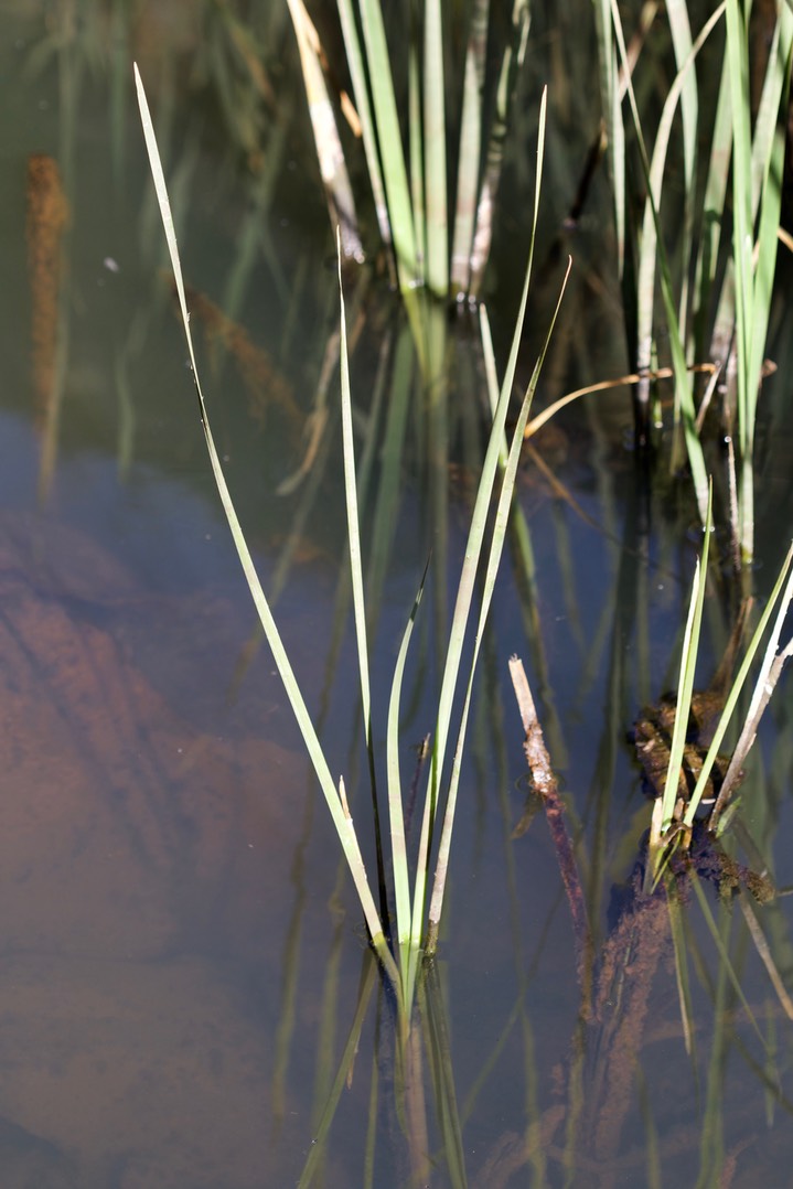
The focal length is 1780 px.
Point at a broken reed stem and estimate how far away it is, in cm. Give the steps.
Location: (552, 811)
Edges: (514, 656), (585, 985)
Size in the image = √((585 - 514)² + (985 - 656)²) = 337 px
Real size ≈ 23.1 cm
Distance from the camera = focal length × real size / size in the image = 1780 × 23.1 / 337 = 122.0 cm
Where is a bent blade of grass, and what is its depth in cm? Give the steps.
Location: (256, 585)
Edges: (135, 72), (392, 977)
Size in the image = √((392 - 135)² + (977 - 72)²) = 941 px
Real size ≈ 54.2 cm
Distance from the camera = focal length × real size / size in the image = 1780 × 54.2 / 941 = 102.5 cm
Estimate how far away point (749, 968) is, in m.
1.135
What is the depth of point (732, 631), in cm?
140.7
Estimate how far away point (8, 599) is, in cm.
136.0
